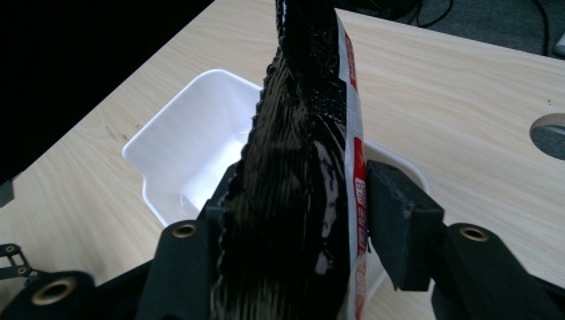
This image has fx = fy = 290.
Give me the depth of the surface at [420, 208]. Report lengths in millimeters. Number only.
68
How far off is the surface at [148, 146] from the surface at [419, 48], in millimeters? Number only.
318
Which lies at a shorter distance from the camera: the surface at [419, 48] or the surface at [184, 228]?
surface at [184, 228]
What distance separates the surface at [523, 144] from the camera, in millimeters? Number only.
252
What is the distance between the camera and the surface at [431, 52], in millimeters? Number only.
330
